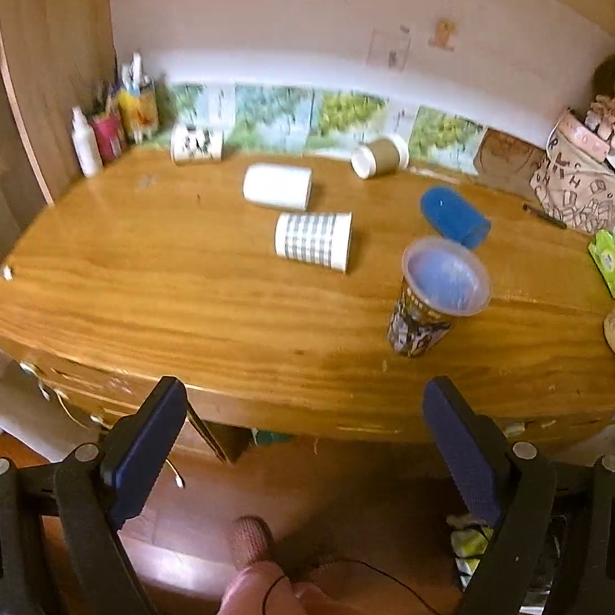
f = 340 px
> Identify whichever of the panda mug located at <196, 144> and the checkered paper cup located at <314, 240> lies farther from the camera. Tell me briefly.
I think the panda mug.
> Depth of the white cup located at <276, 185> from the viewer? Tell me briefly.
About 44.4cm from the camera.
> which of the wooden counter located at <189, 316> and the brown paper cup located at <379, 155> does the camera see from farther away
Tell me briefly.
The brown paper cup lies farther out.
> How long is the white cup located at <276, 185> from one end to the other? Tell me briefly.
I make the white cup located at <276, 185> about 9.4cm.
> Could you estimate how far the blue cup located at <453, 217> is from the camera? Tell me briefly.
43.6cm.
